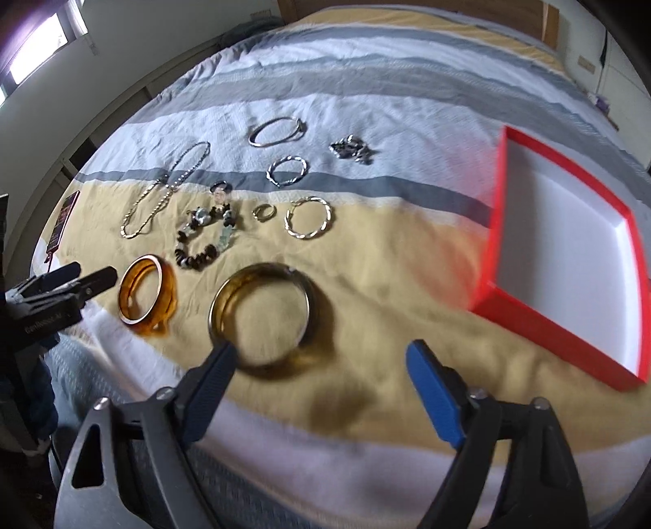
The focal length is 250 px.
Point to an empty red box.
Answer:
(561, 252)

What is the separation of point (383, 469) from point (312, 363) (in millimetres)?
77

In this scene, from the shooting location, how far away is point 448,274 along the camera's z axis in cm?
14.7

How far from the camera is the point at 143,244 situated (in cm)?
21.7

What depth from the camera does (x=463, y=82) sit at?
0.924 ft

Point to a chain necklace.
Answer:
(167, 189)

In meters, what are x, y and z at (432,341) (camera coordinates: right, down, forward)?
(0.064, 0.039, 0.131)

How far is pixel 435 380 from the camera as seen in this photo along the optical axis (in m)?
0.078

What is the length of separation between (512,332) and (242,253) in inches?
7.76

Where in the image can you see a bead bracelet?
(205,236)

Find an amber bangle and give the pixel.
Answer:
(140, 294)

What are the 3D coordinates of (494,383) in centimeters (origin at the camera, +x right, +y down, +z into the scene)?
(10.2, 6.5, 11.2)

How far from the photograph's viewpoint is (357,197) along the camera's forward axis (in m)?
0.190

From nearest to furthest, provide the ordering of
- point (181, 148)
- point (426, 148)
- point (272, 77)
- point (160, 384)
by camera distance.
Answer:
point (160, 384), point (426, 148), point (181, 148), point (272, 77)

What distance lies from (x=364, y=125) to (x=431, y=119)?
8.4 centimetres

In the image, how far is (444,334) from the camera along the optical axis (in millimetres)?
131

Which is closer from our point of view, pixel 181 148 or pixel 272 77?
pixel 181 148

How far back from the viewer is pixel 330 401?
0.128 metres

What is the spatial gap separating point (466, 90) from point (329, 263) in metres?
0.374

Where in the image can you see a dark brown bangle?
(265, 313)

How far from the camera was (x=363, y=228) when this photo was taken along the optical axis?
0.173m

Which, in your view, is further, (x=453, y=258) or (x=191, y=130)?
(x=191, y=130)
